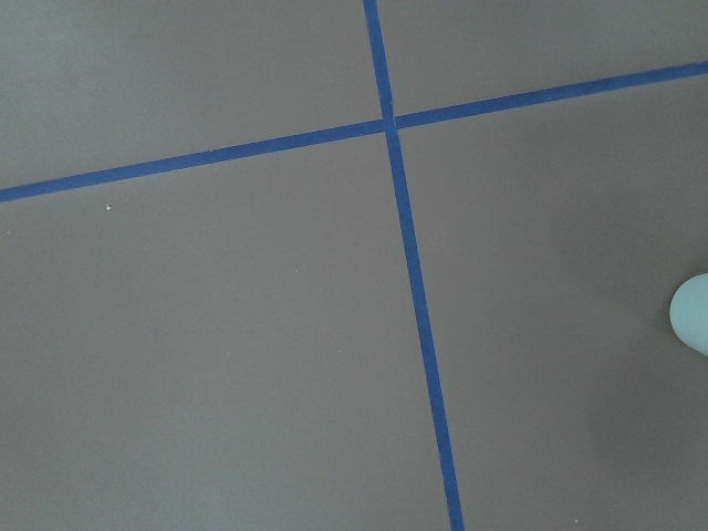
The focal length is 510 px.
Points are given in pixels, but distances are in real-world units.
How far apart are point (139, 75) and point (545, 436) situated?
41.3 cm

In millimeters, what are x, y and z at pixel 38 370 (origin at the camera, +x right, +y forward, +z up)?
(-246, 399, -79)

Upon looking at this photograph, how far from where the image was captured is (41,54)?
1.312 feet

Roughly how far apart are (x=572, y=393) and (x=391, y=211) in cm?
19.1

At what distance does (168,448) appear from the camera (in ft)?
1.29

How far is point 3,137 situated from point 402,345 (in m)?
0.35

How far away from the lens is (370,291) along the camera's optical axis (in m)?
0.39

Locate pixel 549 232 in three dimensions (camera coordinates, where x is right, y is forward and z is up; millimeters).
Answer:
(145, 384, 27)

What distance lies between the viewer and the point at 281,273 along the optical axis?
1.286 ft

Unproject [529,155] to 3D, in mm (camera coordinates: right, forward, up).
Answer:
(131, 385, 85)

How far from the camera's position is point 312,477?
1.279ft

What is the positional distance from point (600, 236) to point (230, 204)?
27.9cm

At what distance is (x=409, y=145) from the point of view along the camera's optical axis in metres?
0.39

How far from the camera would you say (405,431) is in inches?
15.26

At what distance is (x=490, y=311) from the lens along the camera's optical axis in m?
0.39

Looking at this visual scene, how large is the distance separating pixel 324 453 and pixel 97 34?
1.203 ft

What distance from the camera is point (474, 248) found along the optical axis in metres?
0.39

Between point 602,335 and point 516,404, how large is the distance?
0.08 metres
